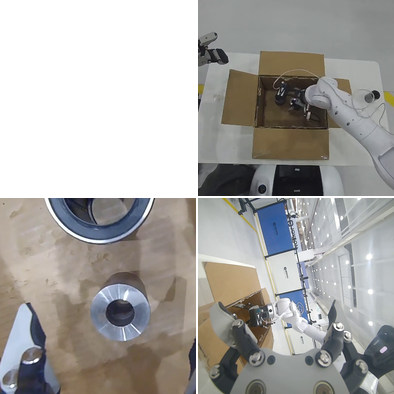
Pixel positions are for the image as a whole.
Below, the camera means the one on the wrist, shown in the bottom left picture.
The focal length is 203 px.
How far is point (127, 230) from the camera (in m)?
0.094
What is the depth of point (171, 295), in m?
0.173
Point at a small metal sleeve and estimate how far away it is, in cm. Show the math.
Pixel: (121, 312)
Edges: (90, 316), (147, 300)
Size in the image = √((147 - 90)² + (316 - 300)²) = 59 px
Physical size ≈ 3.7 cm
Distance from the camera = focal length × physical size / size in the image = 203 × 3.7 / 59 = 12.7 cm
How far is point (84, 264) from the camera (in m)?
0.168
